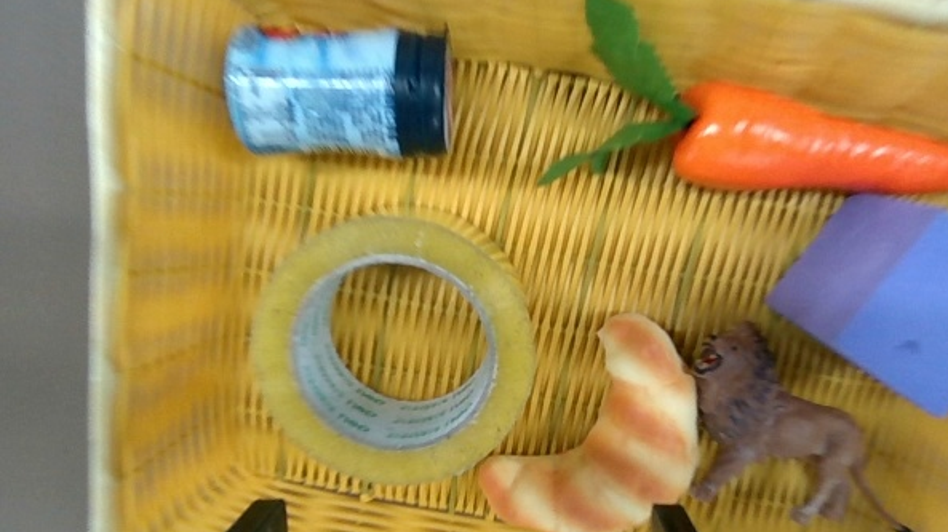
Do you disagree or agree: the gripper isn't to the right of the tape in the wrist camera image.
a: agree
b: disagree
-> b
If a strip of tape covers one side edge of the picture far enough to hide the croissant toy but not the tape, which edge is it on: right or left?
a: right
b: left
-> a
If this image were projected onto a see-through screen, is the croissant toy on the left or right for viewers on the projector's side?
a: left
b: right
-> b
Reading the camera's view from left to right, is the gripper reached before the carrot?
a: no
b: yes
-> b
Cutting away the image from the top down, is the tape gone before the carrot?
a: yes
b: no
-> b
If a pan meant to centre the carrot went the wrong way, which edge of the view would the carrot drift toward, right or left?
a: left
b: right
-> b
